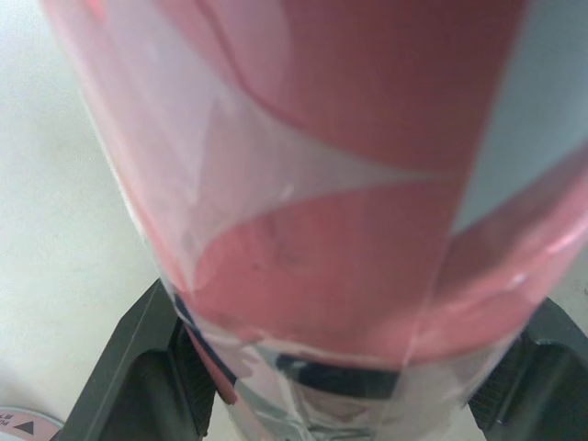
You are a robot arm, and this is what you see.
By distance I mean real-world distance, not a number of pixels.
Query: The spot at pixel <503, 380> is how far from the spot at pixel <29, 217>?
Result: 13.4 cm
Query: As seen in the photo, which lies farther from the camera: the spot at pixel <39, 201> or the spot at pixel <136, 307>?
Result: the spot at pixel <39, 201>
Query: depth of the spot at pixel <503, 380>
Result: 6.9 cm
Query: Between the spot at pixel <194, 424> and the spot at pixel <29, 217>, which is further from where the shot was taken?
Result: the spot at pixel <29, 217>
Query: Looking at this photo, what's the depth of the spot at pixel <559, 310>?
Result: 6.9 cm
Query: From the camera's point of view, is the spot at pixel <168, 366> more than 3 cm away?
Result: yep
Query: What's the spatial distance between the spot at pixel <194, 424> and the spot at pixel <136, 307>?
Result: 2.6 cm
